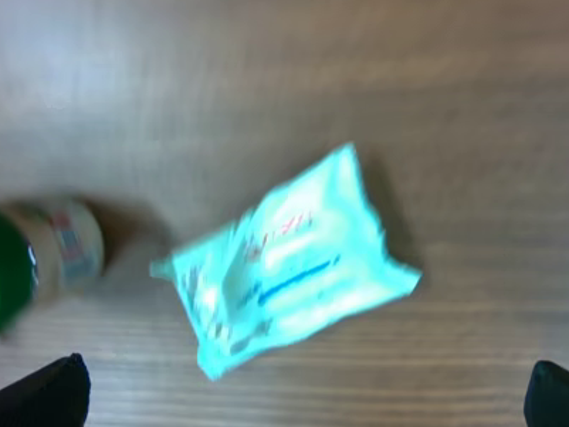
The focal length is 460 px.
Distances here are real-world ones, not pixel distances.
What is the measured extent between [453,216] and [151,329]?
19.3cm

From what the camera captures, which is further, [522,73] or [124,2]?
[124,2]

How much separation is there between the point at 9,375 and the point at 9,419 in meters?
0.298

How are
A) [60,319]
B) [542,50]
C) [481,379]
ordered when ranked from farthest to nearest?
[60,319] → [481,379] → [542,50]

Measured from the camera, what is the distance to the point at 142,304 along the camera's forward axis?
0.290m

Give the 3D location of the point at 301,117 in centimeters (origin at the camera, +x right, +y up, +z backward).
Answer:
(1.0, 5.3, -25.1)

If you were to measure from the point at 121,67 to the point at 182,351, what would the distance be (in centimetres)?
17.4

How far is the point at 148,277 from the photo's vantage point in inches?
11.27

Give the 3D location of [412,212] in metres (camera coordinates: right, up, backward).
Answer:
(0.069, 0.001, -0.244)

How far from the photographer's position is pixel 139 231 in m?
0.283

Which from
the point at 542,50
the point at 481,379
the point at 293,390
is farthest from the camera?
the point at 293,390

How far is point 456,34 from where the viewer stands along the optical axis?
22.7 cm

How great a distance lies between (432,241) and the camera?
0.800ft

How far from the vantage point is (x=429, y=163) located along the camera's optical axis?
0.783 ft

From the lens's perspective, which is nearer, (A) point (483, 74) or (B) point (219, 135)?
(A) point (483, 74)

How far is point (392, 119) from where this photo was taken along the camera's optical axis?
240 millimetres

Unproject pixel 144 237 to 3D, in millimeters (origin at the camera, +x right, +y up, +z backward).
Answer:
(-85, -15, -283)

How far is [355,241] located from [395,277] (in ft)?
0.092

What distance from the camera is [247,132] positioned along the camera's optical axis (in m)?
0.259

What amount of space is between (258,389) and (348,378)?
55 mm

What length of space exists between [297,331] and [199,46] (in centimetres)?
16.6

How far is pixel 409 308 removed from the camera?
0.827 feet

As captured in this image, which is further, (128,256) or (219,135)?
(128,256)
